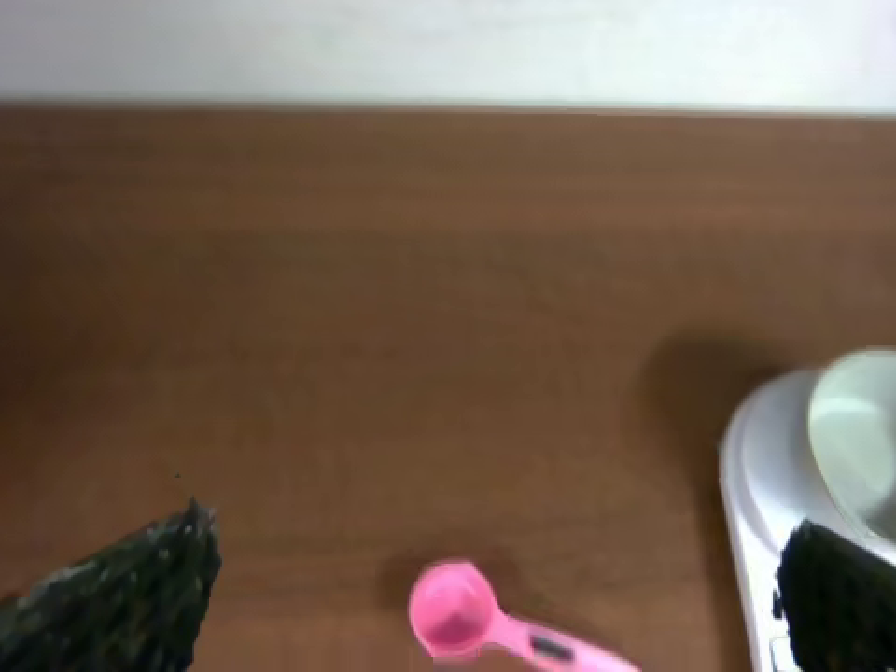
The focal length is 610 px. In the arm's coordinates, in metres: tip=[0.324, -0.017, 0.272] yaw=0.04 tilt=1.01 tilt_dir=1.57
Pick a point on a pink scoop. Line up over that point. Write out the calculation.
Pink scoop: at (460, 618)
Going straight down, the gripper lands at: (475, 664)
Error right in the picture: about -0.009 m
Error up in the picture: about 0.022 m
Picture right, in the arm's axes = (cos(yaw), sin(yaw)) = (cos(0.04), sin(0.04)) = (0.999, 0.040)
Picture up, in the arm's axes = (-sin(yaw), cos(yaw)) = (-0.040, 0.999)
Move = error right * picture right + error up * picture up = -0.009 * (0.999, 0.040) + 0.022 * (-0.040, 0.999) = (-0.010, 0.022) m
New position = tip + move = (0.324, -0.017) + (-0.010, 0.022) = (0.314, 0.005) m
Length of the move = sqrt((-0.010)^2 + 0.022^2) = 0.024 m
Lined up to begin with (within 0.02 m)? 0.024 >= 0.02, so no
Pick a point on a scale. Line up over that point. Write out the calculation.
Scale: at (771, 482)
Going straight down, the gripper lands at: (475, 664)
Error right in the picture: about 0.173 m
Error up in the picture: about 0.094 m
Picture right, in the arm's axes = (cos(yaw), sin(yaw)) = (cos(0.04), sin(0.04)) = (0.999, 0.040)
Picture up, in the arm's axes = (-sin(yaw), cos(yaw)) = (-0.040, 0.999)
Move = error right * picture right + error up * picture up = 0.173 * (0.999, 0.040) + 0.094 * (-0.040, 0.999) = (0.169, 0.101) m
New position = tip + move = (0.324, -0.017) + (0.169, 0.101) = (0.493, 0.084) m
Length of the move = sqrt(0.169^2 + 0.101^2) = 0.197 m
Lined up to begin with (within 0.02 m)? 0.197 >= 0.02, so no
